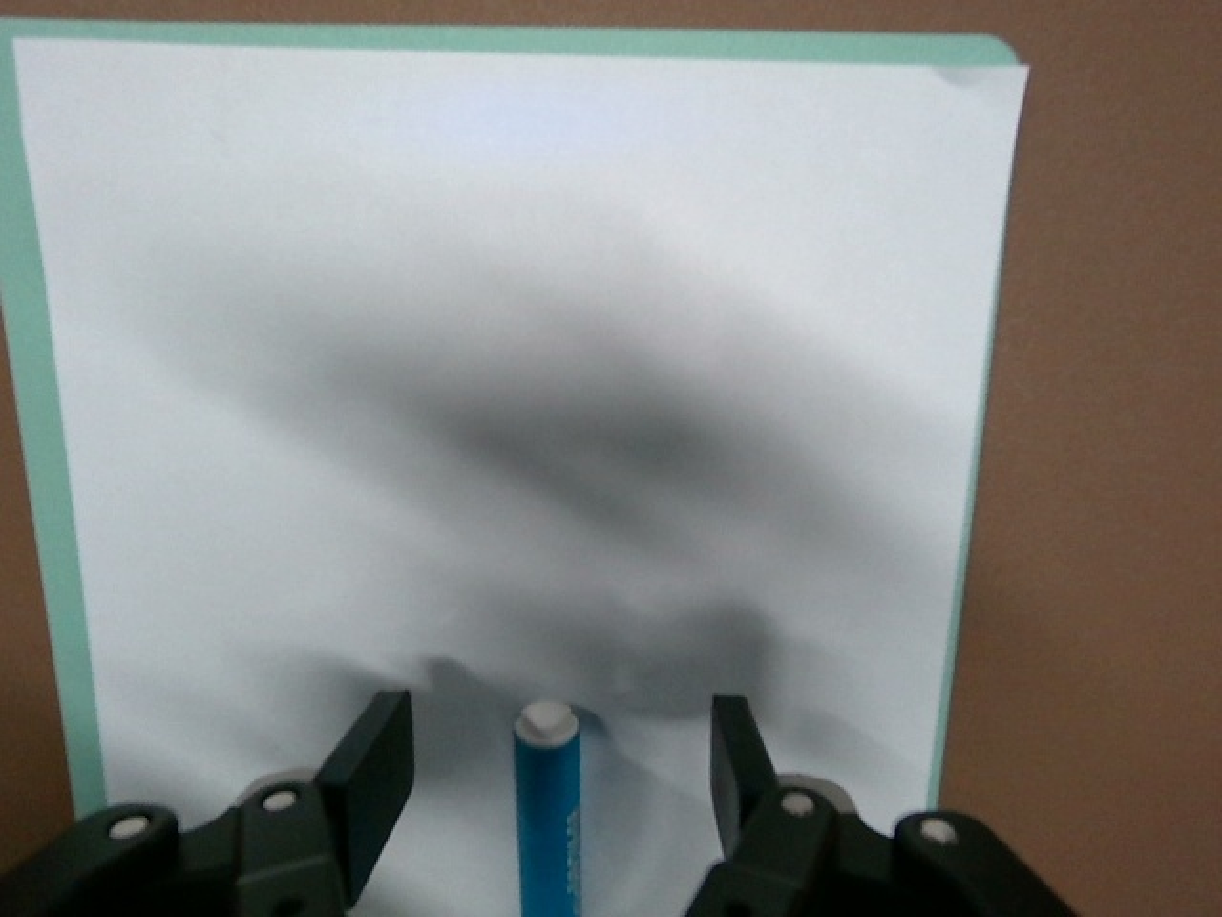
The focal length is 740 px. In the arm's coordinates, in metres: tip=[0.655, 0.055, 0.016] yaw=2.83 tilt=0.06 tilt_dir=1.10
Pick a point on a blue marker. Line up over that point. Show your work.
Blue marker: at (545, 730)
Where the gripper would land: (571, 696)
Error right in the picture ≈ -0.006 m
Error up in the picture ≈ -0.004 m
Picture right, in the arm's axes = (cos(yaw), sin(yaw)) = (cos(2.83), sin(2.83)) = (-0.952, 0.307)
Picture up, in the arm's axes = (-sin(yaw), cos(yaw)) = (-0.307, -0.952)
Move = error right × picture right + error up × picture up = -0.006 × (-0.952, 0.307) + (-0.004) × (-0.307, -0.952) = (0.007, 0.002) m
New position = tip + move = (0.655, 0.055) + (0.007, 0.002) = (0.662, 0.057) m
Length of the move = √(0.007² + 0.002²) = 0.007 m
Lined up already (within 0.02 m)? 0.007 < 0.02, so yes
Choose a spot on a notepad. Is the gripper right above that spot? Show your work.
Notepad: at (485, 371)
Where the gripper would land: (571, 696)
Error right in the picture ≈ -0.017 m
Error up in the picture ≈ 0.079 m
Picture right, in the arm's axes = (cos(yaw), sin(yaw)) = (cos(2.83), sin(2.83)) = (-0.952, 0.307)
Picture up, in the arm's axes = (-sin(yaw), cos(yaw)) = (-0.307, -0.952)
Move = error right × picture right + error up × picture up = -0.017 × (-0.952, 0.307) + 0.079 × (-0.307, -0.952) = (-0.008, -0.080) m
New position = tip + move = (0.655, 0.055) + (-0.008, -0.080) = (0.647, -0.025) m
Length of the move = √((-0.008)² + (-0.080)²) = 0.080 m
Lined up (within 0.02 m)? 0.080 ≥ 0.02, so no
